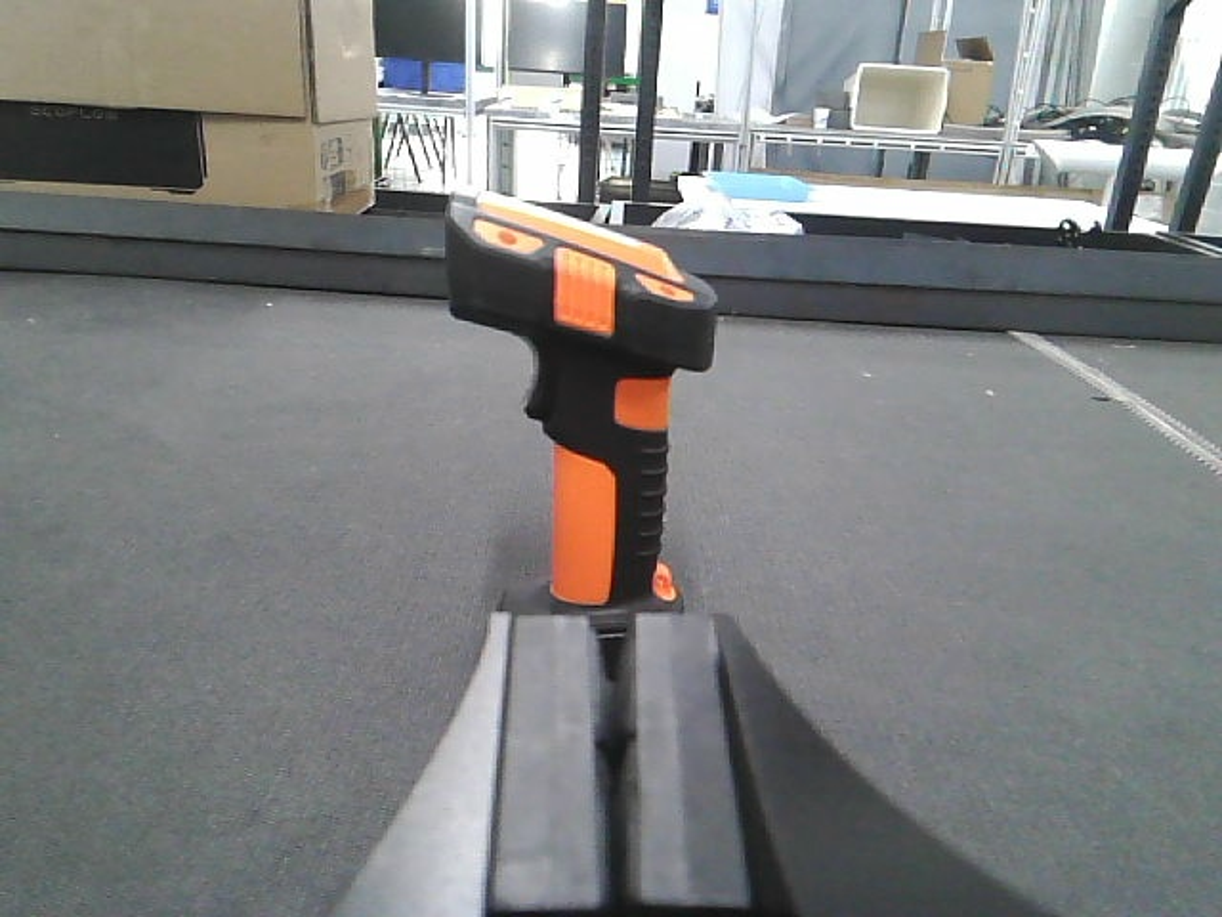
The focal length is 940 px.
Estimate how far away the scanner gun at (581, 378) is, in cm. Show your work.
Physical size ≈ 15.3 cm
Edges: (581, 220), (581, 602)
Apparent size = 602 - 220 = 382 px
Distance = focal length × physical size / apparent size = 940 × 15.3 / 382 = 37.6 cm
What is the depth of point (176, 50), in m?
0.918
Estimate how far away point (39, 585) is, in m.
0.431
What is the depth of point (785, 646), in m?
0.414
